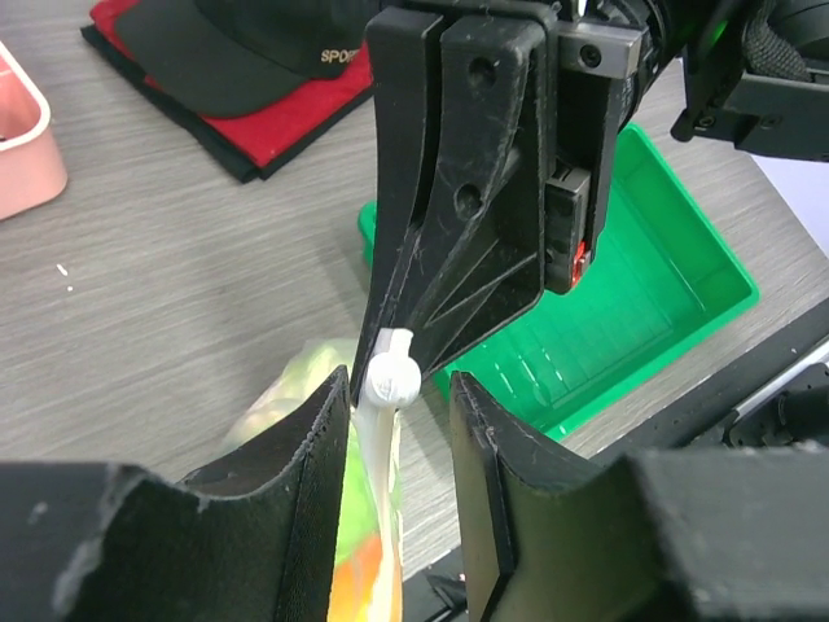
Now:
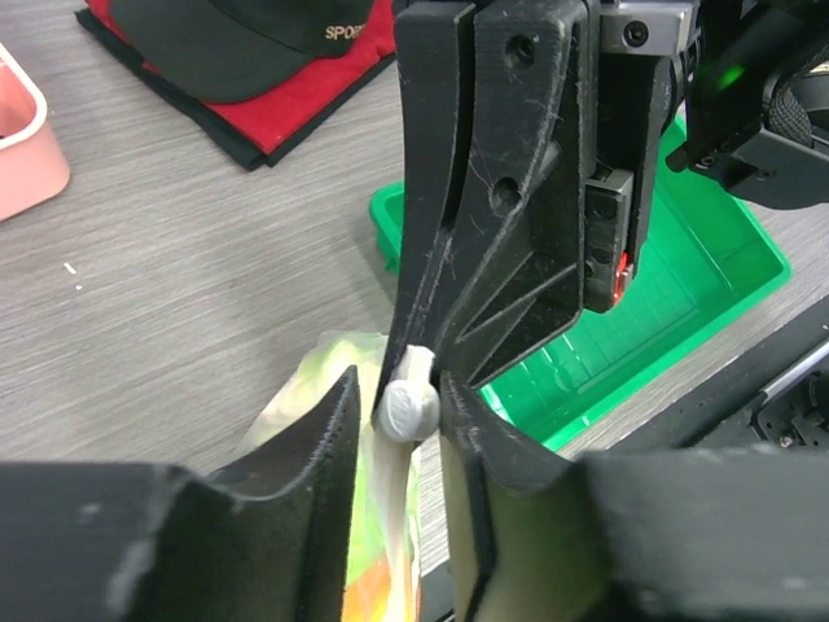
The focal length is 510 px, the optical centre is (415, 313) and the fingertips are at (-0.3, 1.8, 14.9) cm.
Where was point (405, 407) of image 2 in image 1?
[388, 376]
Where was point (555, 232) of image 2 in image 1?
[517, 225]
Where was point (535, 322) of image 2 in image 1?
[500, 302]
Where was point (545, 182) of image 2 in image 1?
[507, 184]
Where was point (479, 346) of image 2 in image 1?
[447, 328]
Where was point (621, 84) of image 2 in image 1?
[582, 91]
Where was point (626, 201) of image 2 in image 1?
[582, 200]
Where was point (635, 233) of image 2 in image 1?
[592, 226]
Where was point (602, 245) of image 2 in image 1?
[561, 238]
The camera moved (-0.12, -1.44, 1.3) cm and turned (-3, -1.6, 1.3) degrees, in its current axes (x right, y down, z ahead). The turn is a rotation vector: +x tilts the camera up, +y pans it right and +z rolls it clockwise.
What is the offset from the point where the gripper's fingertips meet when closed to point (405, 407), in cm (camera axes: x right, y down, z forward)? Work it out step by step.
Same point in image 1: (388, 376)
Lens distortion: small
With the camera's turn undone = (388, 376) rotated by (3, 1.6, -1.3) degrees = (403, 349)
Shift in y = 349 − 407 = -58 px
Pixels from centre = 349 − 313 = 36 px
Depth = (focal length × move down − pixels from centre × move ahead) / shift = (510 × (-1.44) − 36 × 1.3) / (-58) = (-734.4 − 46.8) / (-58) = -781.2 / (-58) = 13.5 cm
Right of the camera = (x − centre x) × depth / focal length = (405 − 415) × 13.5 / 510 = -0.3 cm
Down from the camera = (y − centre y) × depth / focal length = (407 − 313) × 13.5 / 510 = 2.5 cm
From the fingertips = (right, down, depth) − fingertips = (-0.3, 2.5, 13.5) − (-0.3, 1.8, 14.9) = (0.0, 0.7, -1.4) cm
Would closing now pinch that exact spot? yes
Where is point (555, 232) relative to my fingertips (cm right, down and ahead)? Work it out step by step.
Same point in image 1: (517, 225)
Lens distortion: small
With the camera's turn undone = (517, 225) rotated by (3, 1.6, -1.3) degrees = (531, 194)
Shift in y = 194 − 232 = -38 px
Pixels from centre = 194 − 313 = -119 px
Depth = (focal length × move down − pixels from centre × move ahead) / shift = (510 × (-1.44) − (-119) × 1.3) / (-38) = (-734.4 − (-154.7)) / (-38) = -579.7 / (-38) = 15.3 cm
Right of the camera = (x − centre x) × depth / focal length = (555 − 415) × 15.3 / 510 = 4.2 cm
Down from the camera = (y − centre y) × depth / focal length = (232 − 313) × 15.3 / 510 = -2.4 cm
From the fingertips = (right, down, depth) − fingertips = (4.2, -2.4, 15.3) − (-0.3, 1.8, 14.9) = (4.5, -4.2, 0.4) cm
Would closing now pinch that exact spot? no
